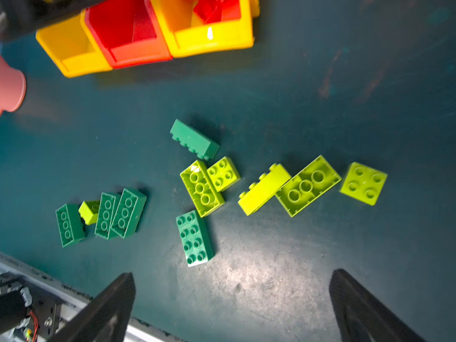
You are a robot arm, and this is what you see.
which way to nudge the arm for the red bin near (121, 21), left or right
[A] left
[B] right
A
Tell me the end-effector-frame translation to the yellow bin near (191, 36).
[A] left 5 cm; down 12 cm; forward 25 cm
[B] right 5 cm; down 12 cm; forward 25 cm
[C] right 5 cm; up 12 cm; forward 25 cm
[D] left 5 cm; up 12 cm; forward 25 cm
D
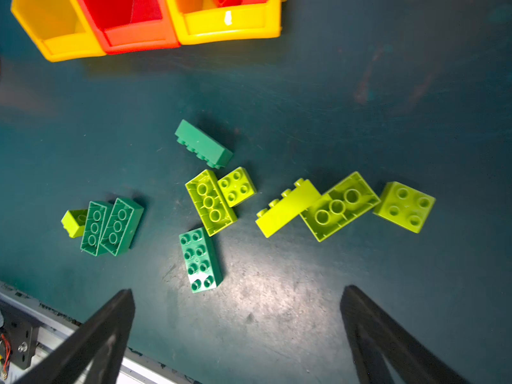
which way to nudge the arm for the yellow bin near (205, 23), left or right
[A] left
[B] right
A
